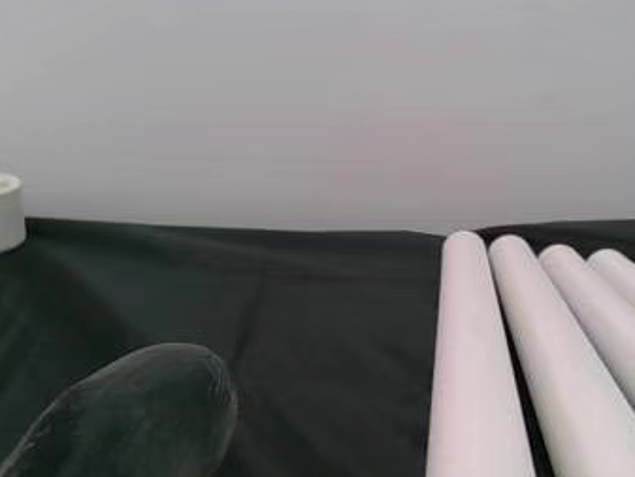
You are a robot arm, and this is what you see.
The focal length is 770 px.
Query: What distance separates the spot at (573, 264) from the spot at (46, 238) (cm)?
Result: Estimated: 31.9 cm.
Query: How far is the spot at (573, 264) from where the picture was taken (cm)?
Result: About 36.4 cm from the camera.
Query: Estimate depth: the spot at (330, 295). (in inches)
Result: The spot at (330, 295) sits about 15.9 in away.
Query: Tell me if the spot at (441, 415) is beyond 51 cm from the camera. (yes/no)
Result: No.
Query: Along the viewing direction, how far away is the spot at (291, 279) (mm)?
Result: Approximately 425 mm.
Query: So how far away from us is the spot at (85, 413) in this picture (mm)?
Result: 73 mm from the camera.
